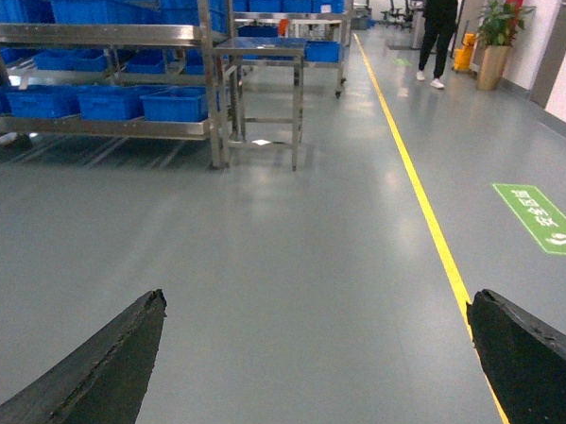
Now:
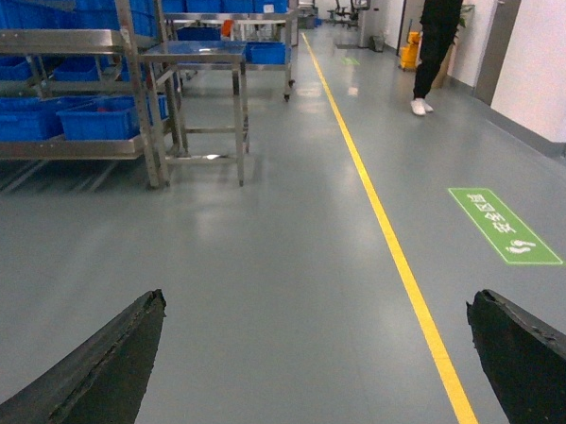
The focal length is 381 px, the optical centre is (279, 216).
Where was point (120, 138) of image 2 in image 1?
[191, 121]
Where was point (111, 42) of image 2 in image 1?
[191, 36]
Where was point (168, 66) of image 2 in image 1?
[234, 60]
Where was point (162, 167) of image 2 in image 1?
[224, 149]
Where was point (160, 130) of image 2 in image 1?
[225, 116]
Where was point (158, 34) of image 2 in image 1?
[227, 30]
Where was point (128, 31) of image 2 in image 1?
[206, 27]
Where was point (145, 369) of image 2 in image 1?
on the gripper
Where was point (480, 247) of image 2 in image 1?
[520, 237]
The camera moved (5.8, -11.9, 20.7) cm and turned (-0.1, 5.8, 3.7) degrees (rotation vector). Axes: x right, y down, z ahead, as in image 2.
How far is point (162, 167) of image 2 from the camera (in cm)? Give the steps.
In image 1: (224, 149)
Lens distortion: small
Corrected for the turn = (224, 149) rotated by (0.1, -5.8, -3.7) degrees = (180, 152)
Parallax in x = 180 − 162 = 18 px
Pixels from centre = 180 − 279 = -99 px
Depth = (focal length × move right − pixels from centre × move ahead) / parallax = (381 × 5.8 − (-99) × 20.7) / 18 = (2209.8 − (-2049.3)) / 18 = 4259.1 / 18 = 236.6 cm
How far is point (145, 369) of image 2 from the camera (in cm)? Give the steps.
In image 1: it moves with the camera, so can't triangulate
Depth ≈ 8.9 cm
